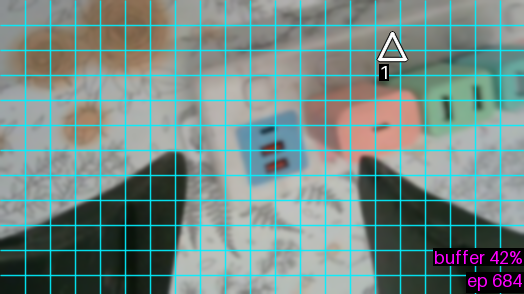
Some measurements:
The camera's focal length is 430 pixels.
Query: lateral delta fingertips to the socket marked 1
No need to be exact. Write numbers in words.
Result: right by seven centimetres
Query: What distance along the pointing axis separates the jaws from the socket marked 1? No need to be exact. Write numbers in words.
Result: ten centimetres
